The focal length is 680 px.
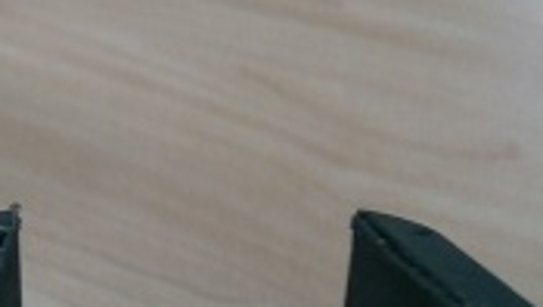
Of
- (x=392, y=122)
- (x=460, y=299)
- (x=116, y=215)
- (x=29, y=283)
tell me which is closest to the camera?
(x=460, y=299)

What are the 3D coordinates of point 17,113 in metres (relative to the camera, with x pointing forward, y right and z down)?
(0.226, -0.088, -0.015)

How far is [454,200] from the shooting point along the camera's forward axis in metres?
0.230

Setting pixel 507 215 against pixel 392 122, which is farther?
pixel 392 122

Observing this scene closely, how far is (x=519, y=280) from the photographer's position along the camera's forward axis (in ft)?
0.696

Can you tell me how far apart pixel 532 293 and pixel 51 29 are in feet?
0.624

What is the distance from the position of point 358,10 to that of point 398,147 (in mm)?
77

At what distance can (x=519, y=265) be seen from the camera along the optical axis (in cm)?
21.6

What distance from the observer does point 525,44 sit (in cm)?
29.4

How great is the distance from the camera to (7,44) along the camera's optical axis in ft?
0.820

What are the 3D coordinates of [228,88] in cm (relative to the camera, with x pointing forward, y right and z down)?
(25.1, -1.7, -2.4)

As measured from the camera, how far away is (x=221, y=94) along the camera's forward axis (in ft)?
0.814

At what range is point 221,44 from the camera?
0.268 meters

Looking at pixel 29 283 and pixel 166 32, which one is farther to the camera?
pixel 166 32

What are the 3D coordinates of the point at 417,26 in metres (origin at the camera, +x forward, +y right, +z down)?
(0.293, 0.056, -0.050)

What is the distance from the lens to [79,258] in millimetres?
190

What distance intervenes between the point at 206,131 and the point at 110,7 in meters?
0.079

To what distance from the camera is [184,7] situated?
0.923 ft

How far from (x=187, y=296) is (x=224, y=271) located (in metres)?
0.014

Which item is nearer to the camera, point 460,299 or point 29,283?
point 460,299

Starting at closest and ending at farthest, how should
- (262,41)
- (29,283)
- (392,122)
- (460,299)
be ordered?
(460,299)
(29,283)
(392,122)
(262,41)

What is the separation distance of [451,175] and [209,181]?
80 millimetres

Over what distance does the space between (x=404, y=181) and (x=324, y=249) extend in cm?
4.1
